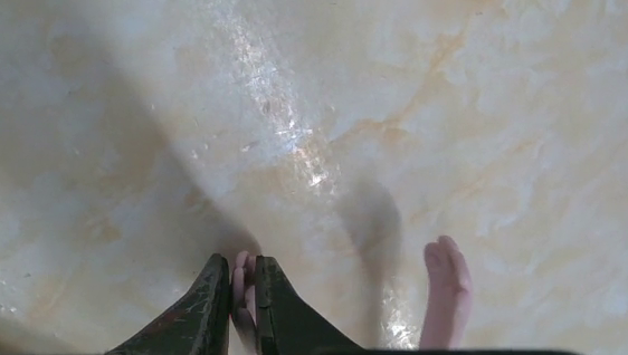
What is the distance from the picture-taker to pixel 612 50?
17.4 cm

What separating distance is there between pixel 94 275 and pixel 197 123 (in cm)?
5.4

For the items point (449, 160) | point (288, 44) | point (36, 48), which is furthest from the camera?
point (449, 160)

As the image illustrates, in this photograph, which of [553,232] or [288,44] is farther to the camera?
[553,232]

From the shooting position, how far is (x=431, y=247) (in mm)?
173

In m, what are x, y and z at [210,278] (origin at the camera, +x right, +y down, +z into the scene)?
(-0.026, 0.025, 0.116)

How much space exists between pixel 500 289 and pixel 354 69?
10.6 centimetres

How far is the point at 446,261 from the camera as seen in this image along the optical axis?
17.2 centimetres

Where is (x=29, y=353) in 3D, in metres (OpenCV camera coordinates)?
(-0.086, 0.054, 0.135)

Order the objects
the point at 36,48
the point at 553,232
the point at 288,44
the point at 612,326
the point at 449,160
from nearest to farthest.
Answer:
the point at 36,48, the point at 288,44, the point at 449,160, the point at 553,232, the point at 612,326

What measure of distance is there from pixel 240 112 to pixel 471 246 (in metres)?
0.098

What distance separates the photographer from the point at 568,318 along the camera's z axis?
0.685 feet

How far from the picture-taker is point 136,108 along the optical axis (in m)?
0.126

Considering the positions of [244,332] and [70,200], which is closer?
[70,200]

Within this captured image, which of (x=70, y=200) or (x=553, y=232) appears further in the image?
(x=553, y=232)

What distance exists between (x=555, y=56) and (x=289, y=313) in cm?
12.8

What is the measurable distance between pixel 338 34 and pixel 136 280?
0.307 ft

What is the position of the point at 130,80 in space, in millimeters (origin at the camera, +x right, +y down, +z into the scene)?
(-49, -26, 124)

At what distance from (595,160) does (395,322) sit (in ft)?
0.306

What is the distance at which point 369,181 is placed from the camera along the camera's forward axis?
157 millimetres

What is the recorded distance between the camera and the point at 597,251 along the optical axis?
202 mm

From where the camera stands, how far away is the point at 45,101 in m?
0.118

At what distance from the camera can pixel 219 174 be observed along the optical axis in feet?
0.458
